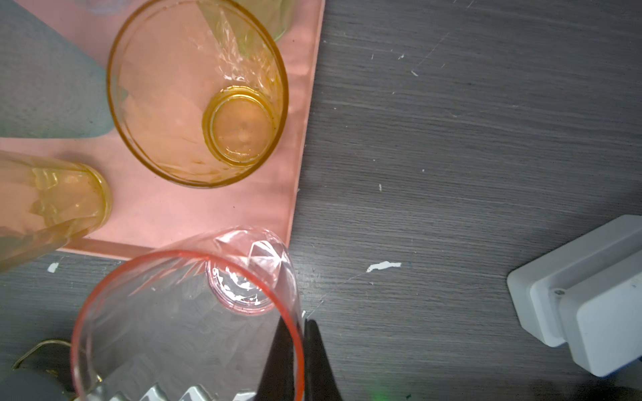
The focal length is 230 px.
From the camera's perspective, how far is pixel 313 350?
0.074 meters

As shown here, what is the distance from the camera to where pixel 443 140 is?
207 millimetres

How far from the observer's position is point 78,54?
155mm

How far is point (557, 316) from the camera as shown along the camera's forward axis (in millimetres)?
191

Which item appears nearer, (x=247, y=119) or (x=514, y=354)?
(x=247, y=119)

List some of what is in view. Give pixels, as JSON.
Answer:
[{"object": "pink tumbler", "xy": [156, 313]}]

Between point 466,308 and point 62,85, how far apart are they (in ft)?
1.192

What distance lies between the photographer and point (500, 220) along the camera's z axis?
21.8 cm

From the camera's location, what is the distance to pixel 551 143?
0.211 meters

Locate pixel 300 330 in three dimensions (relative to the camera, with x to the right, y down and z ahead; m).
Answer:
(-0.003, 0.043, 0.081)

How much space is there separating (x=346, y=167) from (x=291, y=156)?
52mm

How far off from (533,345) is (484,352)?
2.07 inches

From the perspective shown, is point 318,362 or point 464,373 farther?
point 464,373

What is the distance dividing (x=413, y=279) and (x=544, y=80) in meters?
0.209

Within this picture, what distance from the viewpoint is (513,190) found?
0.215m

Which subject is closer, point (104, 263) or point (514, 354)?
point (104, 263)

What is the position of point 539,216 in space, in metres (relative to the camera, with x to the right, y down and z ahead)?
(0.226, 0.013, 0.219)

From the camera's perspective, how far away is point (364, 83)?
0.198 m
